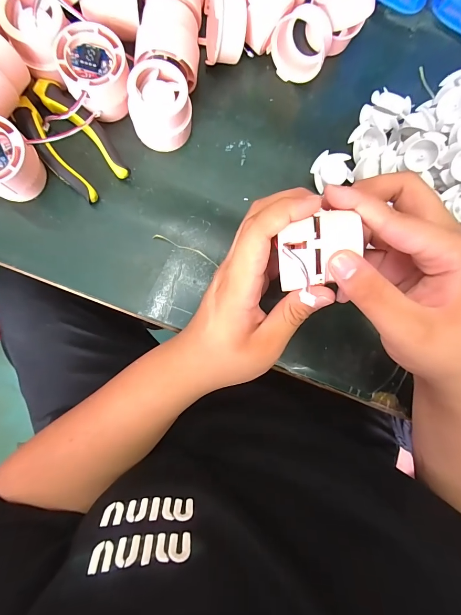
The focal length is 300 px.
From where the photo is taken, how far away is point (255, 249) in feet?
0.619

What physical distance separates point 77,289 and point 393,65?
1.311 feet

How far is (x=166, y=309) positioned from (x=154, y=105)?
172mm

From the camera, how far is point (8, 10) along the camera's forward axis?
0.232m

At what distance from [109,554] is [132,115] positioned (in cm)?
33.4

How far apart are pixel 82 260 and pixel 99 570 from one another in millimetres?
231

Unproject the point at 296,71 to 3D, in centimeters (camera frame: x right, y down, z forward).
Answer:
(6.6, -23.4, 30.3)

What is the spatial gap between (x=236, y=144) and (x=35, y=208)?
0.198 m

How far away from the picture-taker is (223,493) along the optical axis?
0.243 meters

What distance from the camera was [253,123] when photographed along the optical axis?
0.998ft

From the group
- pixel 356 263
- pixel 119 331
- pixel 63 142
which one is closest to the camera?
pixel 356 263

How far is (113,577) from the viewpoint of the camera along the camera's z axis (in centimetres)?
18.4

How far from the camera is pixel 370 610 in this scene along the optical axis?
171 mm

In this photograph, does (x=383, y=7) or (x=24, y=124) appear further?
(x=383, y=7)

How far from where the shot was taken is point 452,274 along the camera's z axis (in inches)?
6.86

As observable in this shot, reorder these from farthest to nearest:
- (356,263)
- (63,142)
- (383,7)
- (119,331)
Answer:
(119,331) > (383,7) > (63,142) > (356,263)

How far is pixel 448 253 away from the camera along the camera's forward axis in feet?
0.568

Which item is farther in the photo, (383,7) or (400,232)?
(383,7)

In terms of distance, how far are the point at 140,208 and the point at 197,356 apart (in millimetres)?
152

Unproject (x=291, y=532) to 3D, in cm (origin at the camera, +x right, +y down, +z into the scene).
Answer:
(4.2, 15.7, 21.3)

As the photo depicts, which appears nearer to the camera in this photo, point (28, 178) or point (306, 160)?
point (28, 178)

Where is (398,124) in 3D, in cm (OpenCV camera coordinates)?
(16.3, -17.8, 29.6)

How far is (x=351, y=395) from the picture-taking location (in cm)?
30.1
